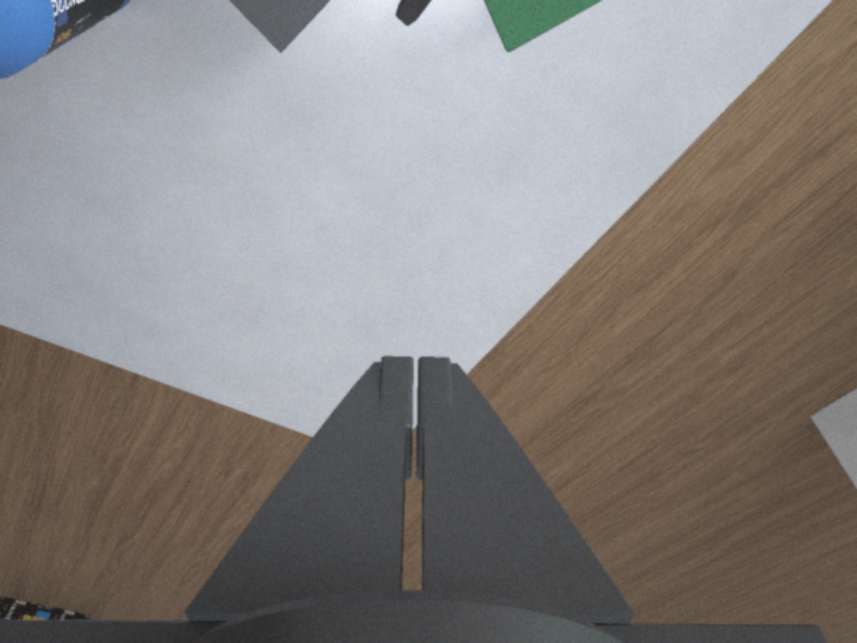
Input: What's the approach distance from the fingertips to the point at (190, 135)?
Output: 30.7 cm
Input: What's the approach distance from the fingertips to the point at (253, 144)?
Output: 30.7 cm
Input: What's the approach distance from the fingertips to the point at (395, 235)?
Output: 30.8 cm
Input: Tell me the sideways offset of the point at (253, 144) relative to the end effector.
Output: Left: 12.2 cm
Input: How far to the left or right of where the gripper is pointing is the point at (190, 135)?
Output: Left: 16.6 cm
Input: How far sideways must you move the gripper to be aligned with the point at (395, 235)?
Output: Left: 2.2 cm
